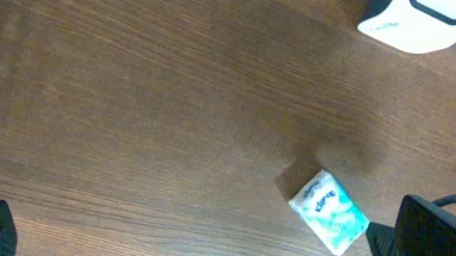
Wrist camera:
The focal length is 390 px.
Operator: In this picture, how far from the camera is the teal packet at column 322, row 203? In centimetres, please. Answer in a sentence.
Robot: Looking through the camera, the teal packet at column 322, row 203 is about 39.8 cm away.
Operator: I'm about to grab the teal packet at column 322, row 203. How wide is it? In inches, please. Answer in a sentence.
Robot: The estimated width of the teal packet at column 322, row 203 is 2.0 in.
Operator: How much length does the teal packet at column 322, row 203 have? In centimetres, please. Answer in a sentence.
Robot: At its longest, the teal packet at column 322, row 203 measures roughly 7.5 cm.
